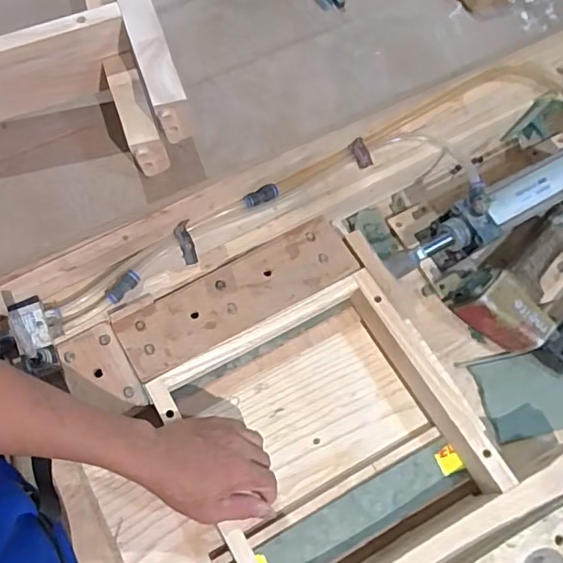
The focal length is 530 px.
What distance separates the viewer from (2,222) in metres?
0.501

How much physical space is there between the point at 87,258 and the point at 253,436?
0.850ft

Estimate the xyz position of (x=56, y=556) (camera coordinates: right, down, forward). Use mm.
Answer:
(-202, 244, 439)

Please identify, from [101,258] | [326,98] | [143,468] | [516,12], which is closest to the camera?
[143,468]

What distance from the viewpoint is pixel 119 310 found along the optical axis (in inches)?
22.23

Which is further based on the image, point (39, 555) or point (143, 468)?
point (143, 468)

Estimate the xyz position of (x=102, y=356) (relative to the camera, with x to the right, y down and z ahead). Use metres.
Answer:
(-0.197, 0.081, 0.544)

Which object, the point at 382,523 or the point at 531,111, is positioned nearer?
the point at 382,523

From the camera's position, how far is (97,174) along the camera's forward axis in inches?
21.10

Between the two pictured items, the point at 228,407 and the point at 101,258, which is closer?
the point at 101,258

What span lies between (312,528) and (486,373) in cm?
28.6

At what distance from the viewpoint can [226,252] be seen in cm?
61.3

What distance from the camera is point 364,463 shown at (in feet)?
2.057

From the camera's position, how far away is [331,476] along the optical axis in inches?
24.25

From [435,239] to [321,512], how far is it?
1.155ft

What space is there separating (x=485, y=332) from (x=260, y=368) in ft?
0.909

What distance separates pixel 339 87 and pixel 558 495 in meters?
0.483

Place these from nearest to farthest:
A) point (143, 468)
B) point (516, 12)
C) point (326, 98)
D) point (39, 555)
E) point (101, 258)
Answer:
point (39, 555), point (143, 468), point (101, 258), point (326, 98), point (516, 12)

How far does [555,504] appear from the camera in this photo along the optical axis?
0.593 metres

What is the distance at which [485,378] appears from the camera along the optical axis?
2.308 feet

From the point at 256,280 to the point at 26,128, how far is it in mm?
307

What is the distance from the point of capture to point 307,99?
2.025 feet

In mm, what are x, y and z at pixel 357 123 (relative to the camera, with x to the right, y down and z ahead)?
(77, -180, 635)
